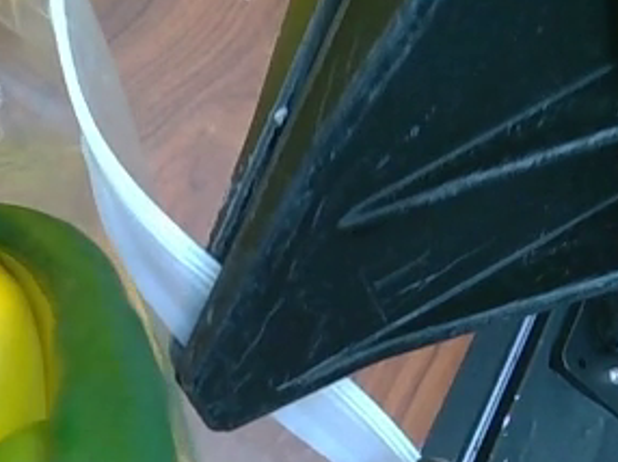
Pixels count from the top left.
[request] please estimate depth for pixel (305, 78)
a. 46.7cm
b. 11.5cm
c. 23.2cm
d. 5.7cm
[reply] b. 11.5cm
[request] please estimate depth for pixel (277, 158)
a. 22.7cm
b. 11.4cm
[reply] b. 11.4cm
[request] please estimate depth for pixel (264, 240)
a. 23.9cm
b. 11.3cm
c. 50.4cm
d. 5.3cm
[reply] b. 11.3cm
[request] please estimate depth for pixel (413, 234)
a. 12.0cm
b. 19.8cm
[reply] a. 12.0cm
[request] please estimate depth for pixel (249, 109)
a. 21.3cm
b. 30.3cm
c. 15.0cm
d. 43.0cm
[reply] d. 43.0cm
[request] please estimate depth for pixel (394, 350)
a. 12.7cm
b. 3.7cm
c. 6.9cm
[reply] a. 12.7cm
